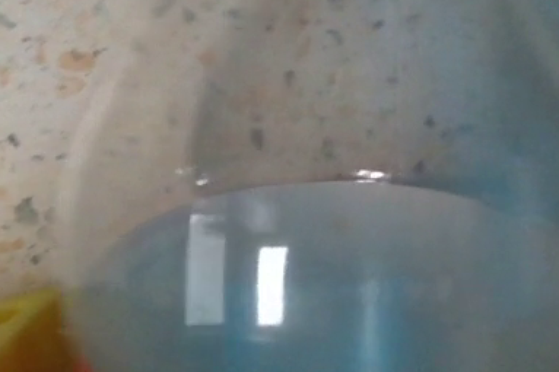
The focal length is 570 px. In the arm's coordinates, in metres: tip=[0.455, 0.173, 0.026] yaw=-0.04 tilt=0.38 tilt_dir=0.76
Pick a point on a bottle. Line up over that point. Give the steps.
Bottle: pixel (342, 206)
Where the gripper would land: (305, 315)
Gap right in the picture ≈ 0.008 m
Gap up in the picture ≈ 0.016 m
Picture right, in the arm's axes = (cos(yaw), sin(yaw)) = (cos(-0.04), sin(-0.04)) = (0.999, -0.040)
Picture up, in the arm's axes = (-sin(yaw), cos(yaw)) = (0.040, 0.999)
Move = gap right × picture right + gap up × picture up = 0.008 × (0.999, -0.040) + 0.016 × (0.040, 0.999) = (0.009, 0.016) m
New position = tip + move = (0.455, 0.173) + (0.009, 0.016) = (0.464, 0.189) m
Distance to move = √(0.009² + 0.016²) = 0.018 m
Lined up before the move (within 0.02 m)? 0.018 < 0.02, so yes
